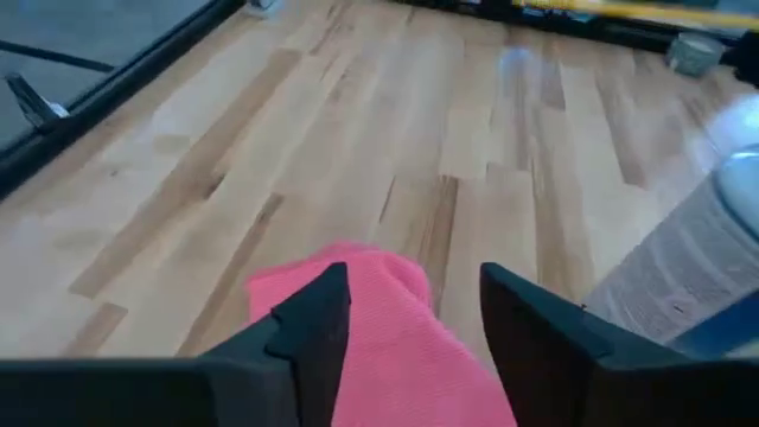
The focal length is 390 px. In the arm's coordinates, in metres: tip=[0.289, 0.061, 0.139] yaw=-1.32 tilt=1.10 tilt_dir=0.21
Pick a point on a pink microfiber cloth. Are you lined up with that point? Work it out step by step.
Pink microfiber cloth: at (418, 383)
Where the gripper would land if it went straight down: (387, 401)
Gap right in the picture ≈ 0.016 m
Gap up in the picture ≈ 0.009 m
Picture right, in the arm's axes = (cos(yaw), sin(yaw)) = (cos(-1.32), sin(-1.32)) = (0.248, -0.969)
Picture up, in the arm's axes = (-sin(yaw), cos(yaw)) = (0.969, 0.248)
Move = gap right × picture right + gap up × picture up = 0.016 × (0.248, -0.969) + 0.009 × (0.969, 0.248) = (0.013, -0.013) m
Target = tip + move = (0.289, 0.061) + (0.013, -0.013) = (0.302, 0.048) m
Distance to move = √(0.013² + (-0.013)²) = 0.018 m
Lined up (within 0.02 m)? 0.018 < 0.02, so yes
